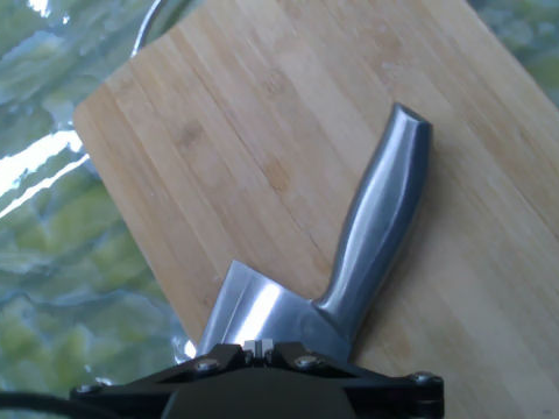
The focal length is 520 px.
I'd like the distance from the camera to the spot at 348,47. (in centimetres) A rough figure will do. Tell me briefly. Roughly 29 cm from the viewpoint.
Measure the straight-line distance from the silver handle at 377,221 to the spot at 532,137. (in centimetres) A rough figure will do. Answer in a sentence. (Use NOT_FOUND if it's out of view.) I'd say 9 cm.
